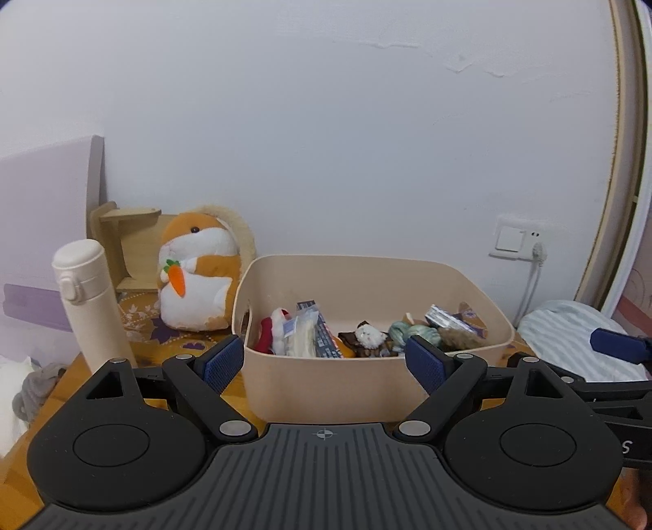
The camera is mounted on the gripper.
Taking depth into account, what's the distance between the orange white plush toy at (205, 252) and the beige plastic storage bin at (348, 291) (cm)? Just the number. 21
